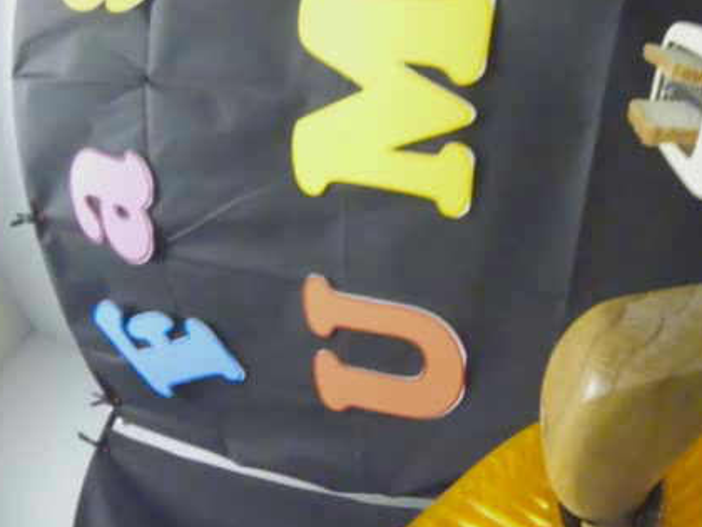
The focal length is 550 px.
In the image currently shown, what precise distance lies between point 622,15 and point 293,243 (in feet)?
2.096

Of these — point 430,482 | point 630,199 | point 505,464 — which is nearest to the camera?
point 505,464

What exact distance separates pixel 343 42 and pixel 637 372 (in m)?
0.748

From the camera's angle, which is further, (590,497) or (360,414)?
(360,414)

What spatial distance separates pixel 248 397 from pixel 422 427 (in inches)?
13.98

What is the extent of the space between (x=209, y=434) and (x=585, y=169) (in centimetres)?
97.3

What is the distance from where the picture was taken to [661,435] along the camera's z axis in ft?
0.235

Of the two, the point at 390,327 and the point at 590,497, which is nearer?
the point at 590,497

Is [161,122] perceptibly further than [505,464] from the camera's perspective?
Yes

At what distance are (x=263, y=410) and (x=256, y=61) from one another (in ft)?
2.344

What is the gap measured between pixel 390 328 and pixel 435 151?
13.64 inches

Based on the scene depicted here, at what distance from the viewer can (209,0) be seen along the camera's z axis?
771 millimetres

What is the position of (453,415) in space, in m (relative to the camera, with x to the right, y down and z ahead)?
(0.163, 0.308, 0.923)

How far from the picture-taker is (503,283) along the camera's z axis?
0.791m

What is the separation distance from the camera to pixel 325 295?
0.924 meters

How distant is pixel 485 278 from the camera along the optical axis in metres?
0.801

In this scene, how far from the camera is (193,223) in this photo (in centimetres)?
96.9

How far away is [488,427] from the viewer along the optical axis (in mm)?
907

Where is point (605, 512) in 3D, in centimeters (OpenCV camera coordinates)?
(4.3, 5.7, 8.7)

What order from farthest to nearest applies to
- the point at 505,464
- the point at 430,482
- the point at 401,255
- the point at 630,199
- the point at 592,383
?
1. the point at 430,482
2. the point at 401,255
3. the point at 630,199
4. the point at 505,464
5. the point at 592,383

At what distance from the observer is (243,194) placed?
2.955ft

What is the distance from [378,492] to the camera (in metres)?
1.014

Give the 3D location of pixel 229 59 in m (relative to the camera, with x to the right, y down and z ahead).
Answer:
(-0.224, -0.345, 0.803)
